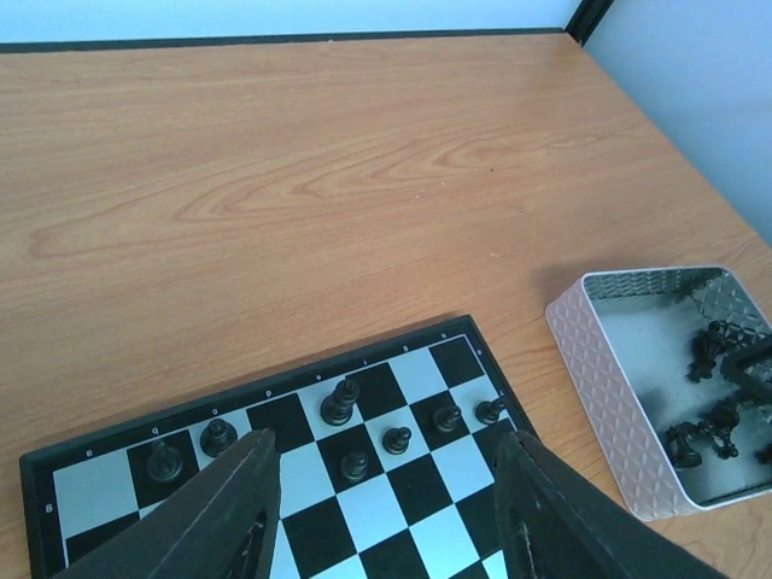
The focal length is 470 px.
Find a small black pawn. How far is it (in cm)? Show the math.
Position in the image: (355, 461)
Opposite edges: (354, 451), (354, 481)
Size in the image = 481 - 451 = 30 px
True size ≈ 1.7 cm
Depth = focal length · true size / size in the image = 470 · 1.7 / 30 = 26.6 cm
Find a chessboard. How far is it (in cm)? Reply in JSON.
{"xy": [414, 518], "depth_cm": 26.5}
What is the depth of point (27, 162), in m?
0.336
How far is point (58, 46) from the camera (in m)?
0.413
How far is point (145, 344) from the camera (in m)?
0.292
